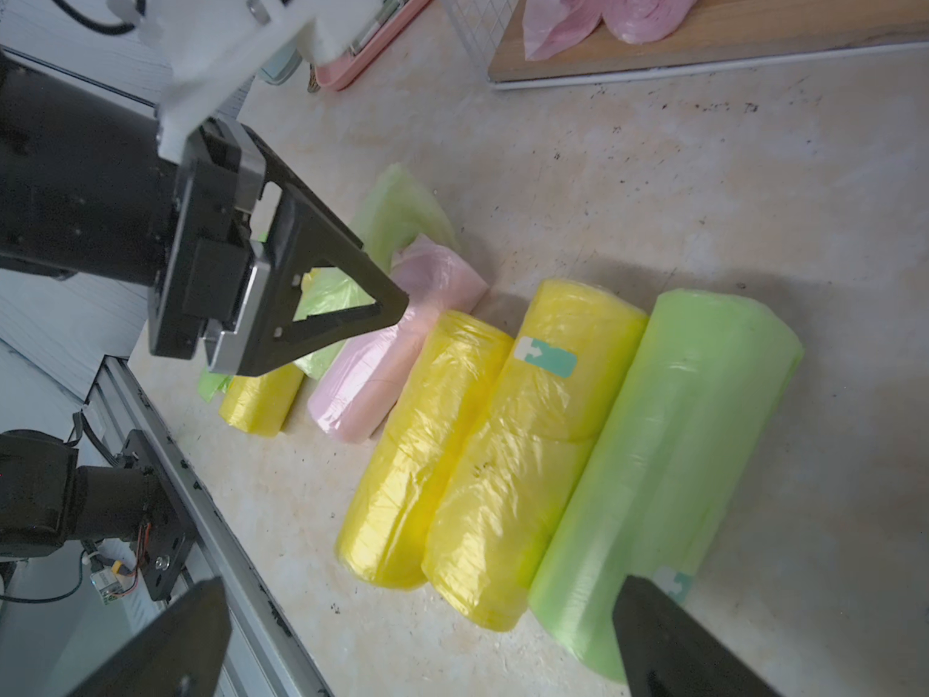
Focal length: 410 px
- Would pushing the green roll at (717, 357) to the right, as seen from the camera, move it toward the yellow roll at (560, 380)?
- no
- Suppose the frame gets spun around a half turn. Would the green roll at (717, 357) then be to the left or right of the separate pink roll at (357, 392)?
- left
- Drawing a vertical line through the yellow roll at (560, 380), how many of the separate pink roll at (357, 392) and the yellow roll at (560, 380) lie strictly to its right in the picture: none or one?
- none
